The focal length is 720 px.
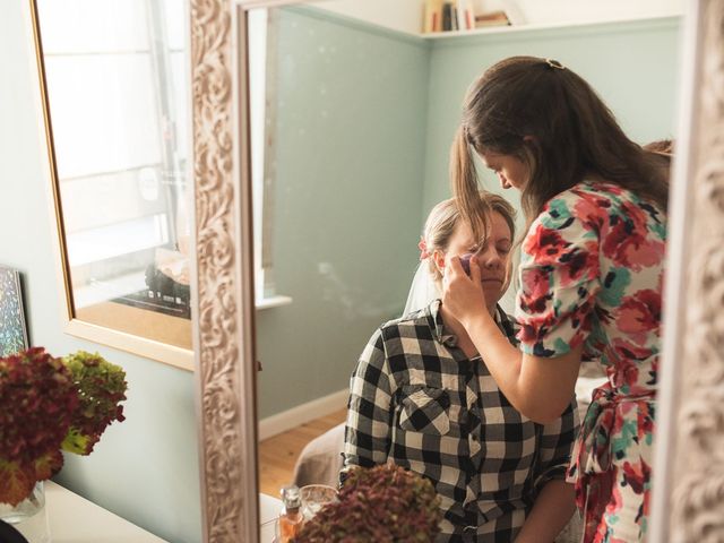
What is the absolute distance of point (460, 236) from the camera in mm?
829

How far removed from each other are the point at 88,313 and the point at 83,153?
30 centimetres

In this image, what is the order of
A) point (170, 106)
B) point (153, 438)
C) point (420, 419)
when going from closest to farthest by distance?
point (420, 419) → point (170, 106) → point (153, 438)

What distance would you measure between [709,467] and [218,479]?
2.40 ft

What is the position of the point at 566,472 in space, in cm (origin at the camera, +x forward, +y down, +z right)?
(81, 23, 23)

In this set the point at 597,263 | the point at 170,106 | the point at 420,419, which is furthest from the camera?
the point at 170,106

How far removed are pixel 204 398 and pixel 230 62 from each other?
51 cm

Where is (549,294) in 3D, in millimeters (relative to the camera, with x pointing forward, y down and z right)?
(733, 24, 191)

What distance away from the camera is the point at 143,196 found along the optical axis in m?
1.20

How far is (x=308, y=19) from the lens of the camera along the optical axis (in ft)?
2.89

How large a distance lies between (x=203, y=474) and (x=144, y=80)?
0.64 metres

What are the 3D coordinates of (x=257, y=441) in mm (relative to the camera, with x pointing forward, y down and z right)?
(1060, 251, -154)

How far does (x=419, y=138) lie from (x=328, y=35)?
0.18 m

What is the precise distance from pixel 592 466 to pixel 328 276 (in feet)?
1.26

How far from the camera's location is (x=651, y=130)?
0.68 m

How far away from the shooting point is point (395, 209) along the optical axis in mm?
844

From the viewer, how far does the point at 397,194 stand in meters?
0.84

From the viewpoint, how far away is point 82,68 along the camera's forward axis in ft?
4.08

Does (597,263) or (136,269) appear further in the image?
(136,269)

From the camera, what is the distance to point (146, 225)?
1202mm

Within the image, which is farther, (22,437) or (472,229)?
(22,437)

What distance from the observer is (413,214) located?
0.84 m
